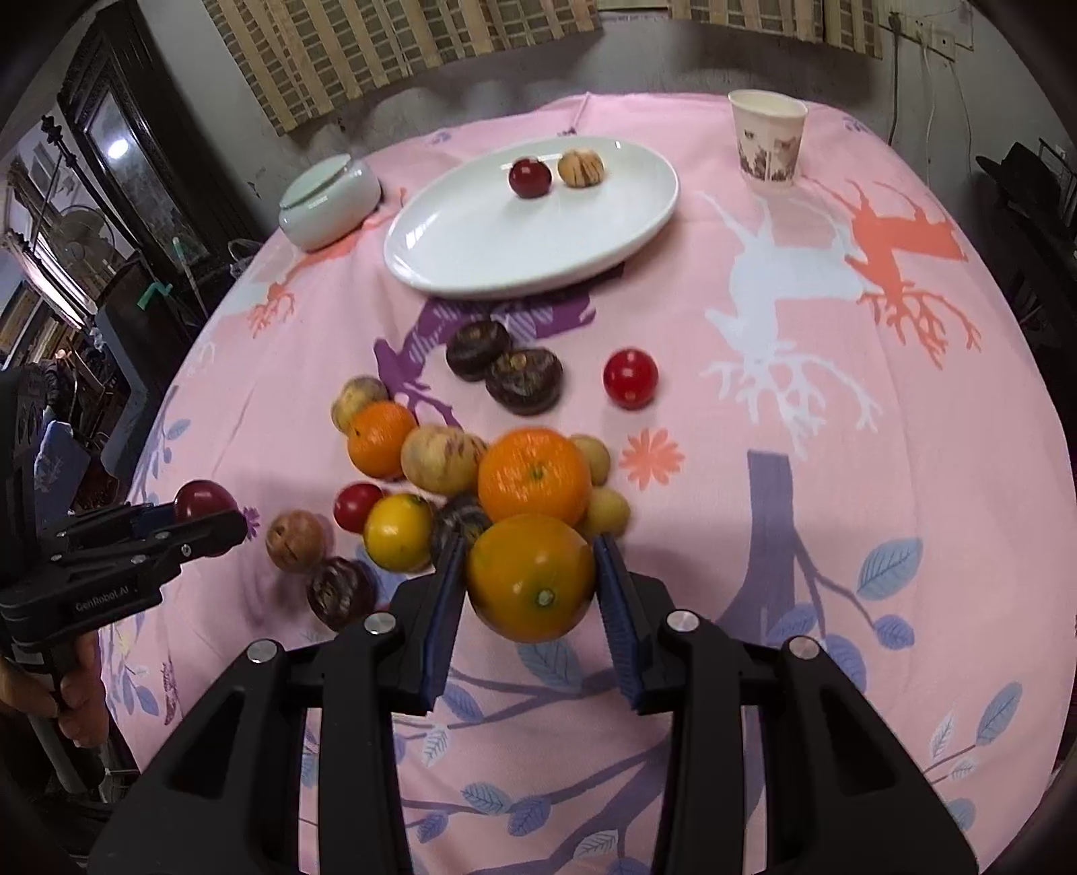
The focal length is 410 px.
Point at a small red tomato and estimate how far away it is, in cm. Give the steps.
Location: (630, 375)
Endpoints: (622, 407), (637, 349)
Size in the image = √((637 − 622)² + (407 − 349)²) = 60 px
Real size ≈ 3.1 cm
Depth = focal length × real size / size in the image = 410 × 3.1 / 60 = 21.2 cm
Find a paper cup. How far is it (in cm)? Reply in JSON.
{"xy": [768, 120], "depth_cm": 21.6}
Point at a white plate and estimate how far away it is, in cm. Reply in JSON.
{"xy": [465, 238], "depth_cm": 33.6}
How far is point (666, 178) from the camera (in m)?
0.280
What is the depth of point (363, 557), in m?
0.222
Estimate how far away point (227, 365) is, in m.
0.362
